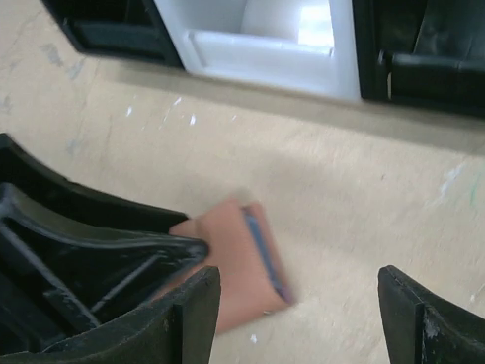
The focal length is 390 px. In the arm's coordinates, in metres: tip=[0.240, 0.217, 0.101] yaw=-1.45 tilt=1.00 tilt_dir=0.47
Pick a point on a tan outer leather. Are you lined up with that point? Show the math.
Tan outer leather: pixel (250, 296)
Spot straight below the gripper: (370, 262)
Offset right in the picture ≈ -0.075 m
Offset up in the picture ≈ -0.023 m
Picture right, in the arm's axes = (cos(yaw), sin(yaw)) = (cos(-1.45), sin(-1.45)) = (0.121, -0.993)
Picture up, in the arm's axes = (-sin(yaw), cos(yaw)) = (0.993, 0.121)
Move = offset right × picture right + offset up × picture up = -0.075 × (0.121, -0.993) + (-0.023) × (0.993, 0.121) = (-0.032, 0.072) m
Target = tip + move = (0.240, 0.217) + (-0.032, 0.072) = (0.208, 0.289) m
Length of the move = √((-0.032)² + 0.072²) = 0.079 m
Lined up (within 0.02 m)? 0.079 ≥ 0.02, so no
